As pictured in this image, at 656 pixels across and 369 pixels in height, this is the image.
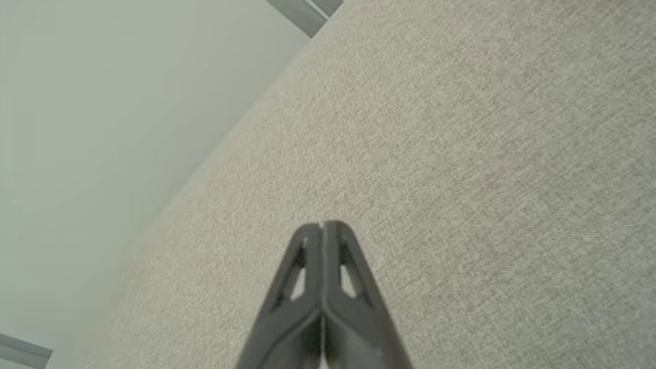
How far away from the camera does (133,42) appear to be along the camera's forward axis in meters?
0.724

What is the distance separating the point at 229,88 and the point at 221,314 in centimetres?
55.8

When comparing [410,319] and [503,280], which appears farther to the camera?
[410,319]

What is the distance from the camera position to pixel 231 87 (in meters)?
0.794

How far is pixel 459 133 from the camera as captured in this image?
22.1 centimetres

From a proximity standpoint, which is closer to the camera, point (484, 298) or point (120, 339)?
point (484, 298)

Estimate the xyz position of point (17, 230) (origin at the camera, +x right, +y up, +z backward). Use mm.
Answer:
(-598, -88, -888)

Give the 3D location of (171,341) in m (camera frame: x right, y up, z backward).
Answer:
(-0.112, -0.112, -0.336)

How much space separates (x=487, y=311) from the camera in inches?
6.85

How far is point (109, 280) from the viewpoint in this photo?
55.5cm

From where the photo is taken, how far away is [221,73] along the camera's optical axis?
77.8 centimetres

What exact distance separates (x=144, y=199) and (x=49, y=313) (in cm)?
40.4

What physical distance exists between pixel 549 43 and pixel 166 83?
2.216ft

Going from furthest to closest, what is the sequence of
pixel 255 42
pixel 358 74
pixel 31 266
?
pixel 31 266
pixel 255 42
pixel 358 74

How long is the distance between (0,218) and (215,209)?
71.1 centimetres

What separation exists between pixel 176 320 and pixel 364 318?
0.302 metres

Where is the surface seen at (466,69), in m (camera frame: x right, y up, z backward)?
(0.067, 0.056, -0.240)

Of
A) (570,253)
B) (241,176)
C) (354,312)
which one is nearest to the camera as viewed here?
(354,312)

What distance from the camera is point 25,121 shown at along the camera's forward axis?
0.767 m

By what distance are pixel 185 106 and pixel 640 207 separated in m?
0.743

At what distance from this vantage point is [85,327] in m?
0.532

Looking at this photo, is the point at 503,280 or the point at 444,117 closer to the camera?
the point at 503,280

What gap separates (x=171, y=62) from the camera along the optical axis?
0.753 meters
